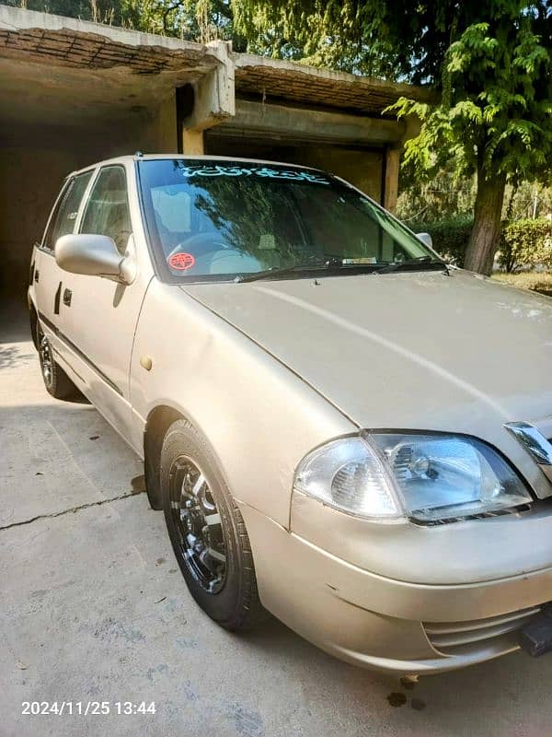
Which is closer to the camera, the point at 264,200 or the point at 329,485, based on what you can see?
the point at 329,485

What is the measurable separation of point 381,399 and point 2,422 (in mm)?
3404

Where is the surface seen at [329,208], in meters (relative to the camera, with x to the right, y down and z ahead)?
(0.31, -0.92, 3.08)

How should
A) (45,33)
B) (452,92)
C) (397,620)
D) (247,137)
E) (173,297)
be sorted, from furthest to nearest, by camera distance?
(247,137) → (452,92) → (45,33) → (173,297) → (397,620)

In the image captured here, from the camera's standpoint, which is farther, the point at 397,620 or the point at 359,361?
the point at 359,361

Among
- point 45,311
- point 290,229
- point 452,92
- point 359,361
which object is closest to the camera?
point 359,361

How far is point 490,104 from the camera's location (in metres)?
6.41

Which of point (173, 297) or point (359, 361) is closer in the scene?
point (359, 361)

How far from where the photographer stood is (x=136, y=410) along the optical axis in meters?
2.27

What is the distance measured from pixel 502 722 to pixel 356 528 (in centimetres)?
90

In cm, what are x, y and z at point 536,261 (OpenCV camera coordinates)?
(715, -294, 1464)

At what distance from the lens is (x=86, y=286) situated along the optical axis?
114 inches

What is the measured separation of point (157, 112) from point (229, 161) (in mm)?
5465

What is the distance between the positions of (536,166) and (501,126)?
1.11m

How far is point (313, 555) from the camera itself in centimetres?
138

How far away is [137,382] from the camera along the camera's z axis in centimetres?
222

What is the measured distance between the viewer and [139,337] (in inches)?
87.1

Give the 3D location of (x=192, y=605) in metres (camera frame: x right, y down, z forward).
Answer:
(-0.33, 0.93, 2.10)

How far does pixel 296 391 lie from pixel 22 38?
561cm

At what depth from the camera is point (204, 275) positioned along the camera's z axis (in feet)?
7.46

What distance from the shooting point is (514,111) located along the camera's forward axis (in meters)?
6.69

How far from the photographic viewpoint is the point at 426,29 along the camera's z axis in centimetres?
764

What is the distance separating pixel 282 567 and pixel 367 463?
0.40 meters
